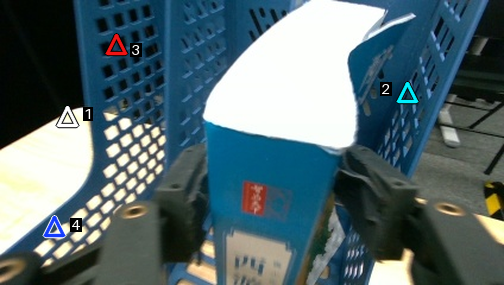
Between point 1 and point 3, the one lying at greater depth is point 1.
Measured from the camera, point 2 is 7.8 inches away.
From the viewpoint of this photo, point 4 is 8.8 inches away.
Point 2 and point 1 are 21.7 inches apart.
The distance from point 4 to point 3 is 6.6 inches.
